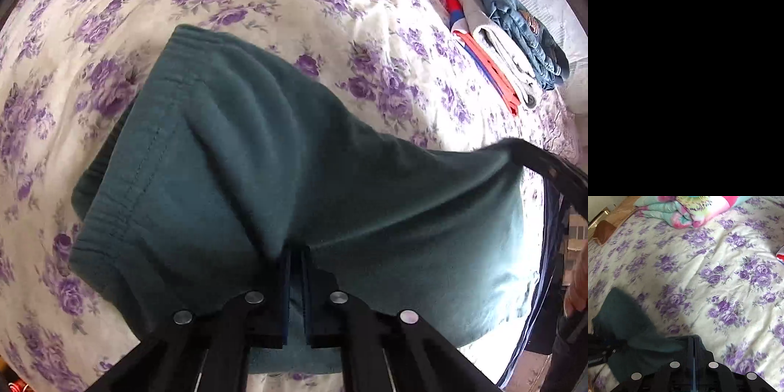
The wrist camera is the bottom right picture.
1. Taking the spot at pixel (739, 361) as the closer one, how much farther is the spot at pixel (646, 270)? Answer in a sentence.
The additional distance from the camera to the spot at pixel (646, 270), beyond the spot at pixel (739, 361), is 4.9 inches.
2. Taking the spot at pixel (633, 350) as the closer one, how much farther is the pants near (628, 316)? Answer in a sentence.
The additional distance from the camera to the pants near (628, 316), beyond the spot at pixel (633, 350), is 1.1 inches.
3. Taking the spot at pixel (750, 272) as the closer one, how much farther is the spot at pixel (668, 280)? Answer in a sentence.
The additional distance from the camera to the spot at pixel (668, 280), beyond the spot at pixel (750, 272), is 1.5 inches.
4. Taking the spot at pixel (708, 367) as the closer one, how much farther is the spot at pixel (665, 321)? Answer in a sentence.
The additional distance from the camera to the spot at pixel (665, 321), beyond the spot at pixel (708, 367), is 4.8 inches.
